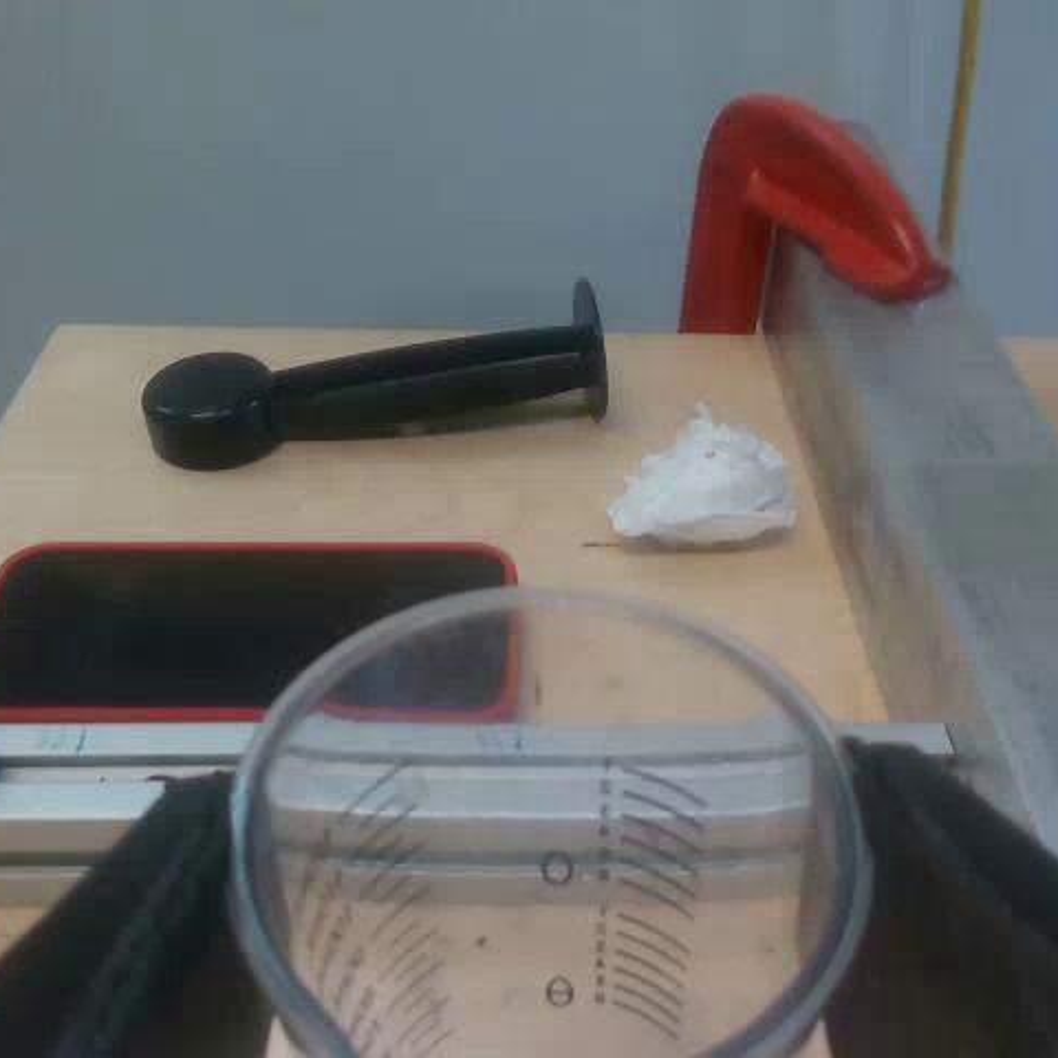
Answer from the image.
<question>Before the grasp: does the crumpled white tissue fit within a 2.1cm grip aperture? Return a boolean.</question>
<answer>False</answer>
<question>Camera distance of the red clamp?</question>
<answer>About 46.2cm.</answer>
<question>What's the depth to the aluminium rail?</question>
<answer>Maybe 29.8cm.</answer>
